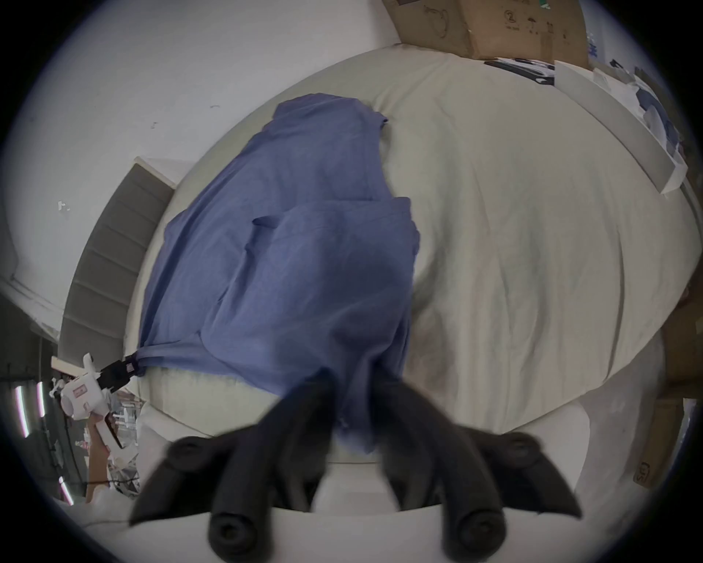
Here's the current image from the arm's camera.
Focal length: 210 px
1. Is distance camera to the spot at (x=509, y=222) smaller than 200 mm? Write 1 for yes and 0 for no.
1
2. Is distance camera to the spot at (x=361, y=416) smaller than 150 mm? Write 1 for yes and 0 for no.
1
3. Is distance camera to the spot at (x=452, y=278) smaller than 87 mm? Write 1 for yes and 0 for no.
0
